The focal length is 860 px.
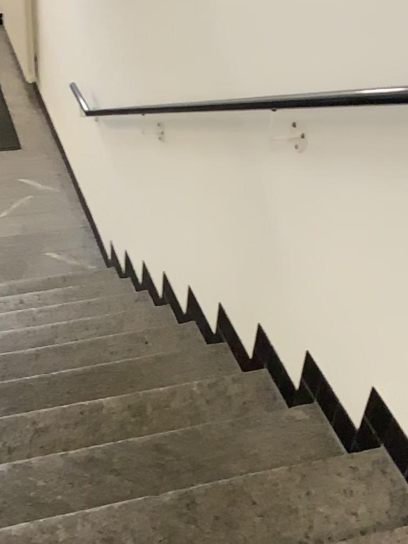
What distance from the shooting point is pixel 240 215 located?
277 centimetres

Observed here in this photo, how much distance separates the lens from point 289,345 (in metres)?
2.54

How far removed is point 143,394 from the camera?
2.60 m

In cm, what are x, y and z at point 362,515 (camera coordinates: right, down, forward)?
(33, 51, 180)

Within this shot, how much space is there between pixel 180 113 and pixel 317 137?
113 cm

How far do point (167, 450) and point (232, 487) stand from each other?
30 cm

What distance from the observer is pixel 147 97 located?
3.56 m

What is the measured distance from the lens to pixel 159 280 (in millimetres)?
3750

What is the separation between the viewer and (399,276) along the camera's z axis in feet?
6.12

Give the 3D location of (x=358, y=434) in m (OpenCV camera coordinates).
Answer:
(0.38, 0.40, 2.10)

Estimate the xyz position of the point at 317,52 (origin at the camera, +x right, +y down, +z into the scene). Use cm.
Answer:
(27, -52, 208)

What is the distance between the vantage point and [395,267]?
1.88m

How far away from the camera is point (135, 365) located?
9.50 feet

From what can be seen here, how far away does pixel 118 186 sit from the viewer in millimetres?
4267
